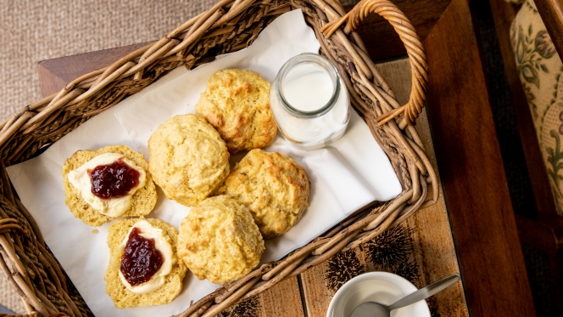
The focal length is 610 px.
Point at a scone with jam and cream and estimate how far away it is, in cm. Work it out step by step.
Pixel: (108, 184)
Endpoints: (63, 181), (156, 188)
Apparent size = √((156 − 63)² + (188 − 181)²) = 93 px
Actual size ≈ 8.0 cm
Depth = focal length × actual size / apparent size = 610 × 8.0 / 93 = 52.5 cm
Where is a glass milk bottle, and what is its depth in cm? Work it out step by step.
Pixel: (309, 102)
Endpoints: (301, 54), (319, 148)
Apparent size = √((319 − 301)² + (148 − 54)²) = 96 px
Actual size ≈ 7.8 cm
Depth = focal length × actual size / apparent size = 610 × 7.8 / 96 = 49.6 cm
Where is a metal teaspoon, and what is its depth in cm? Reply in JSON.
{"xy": [381, 312], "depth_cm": 50.2}
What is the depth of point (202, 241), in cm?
48.9
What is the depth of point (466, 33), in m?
0.547
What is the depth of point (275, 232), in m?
0.509
